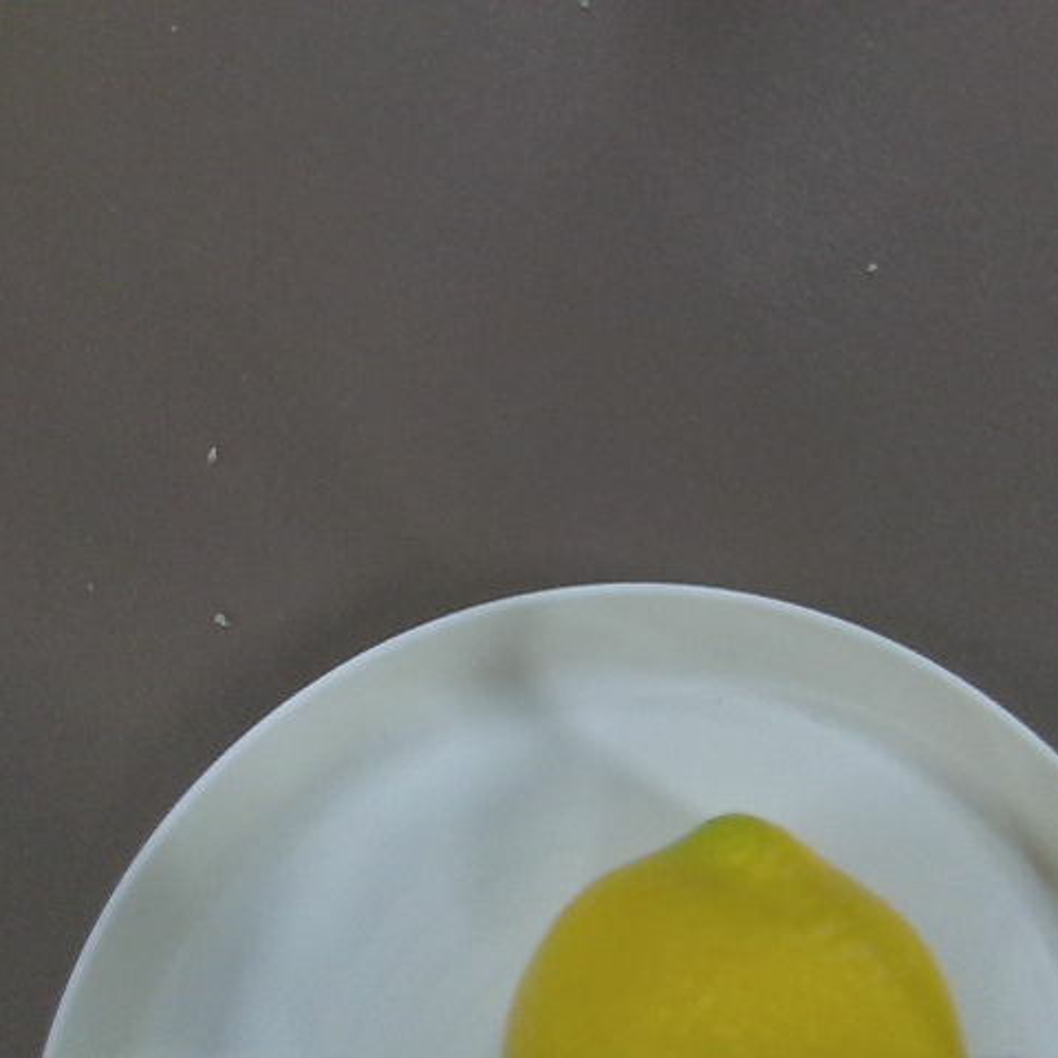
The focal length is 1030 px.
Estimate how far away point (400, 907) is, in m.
0.16
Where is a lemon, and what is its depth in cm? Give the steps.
Location: (730, 946)
Opposite edges: (547, 936), (915, 936)
Size in pixels = 915 - 547 = 368 px
True size ≈ 5.6 cm
Distance from the camera = focal length × true size / size in pixels = 1030 × 5.6 / 368 = 15.7 cm
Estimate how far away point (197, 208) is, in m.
0.20
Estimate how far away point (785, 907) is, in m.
0.15
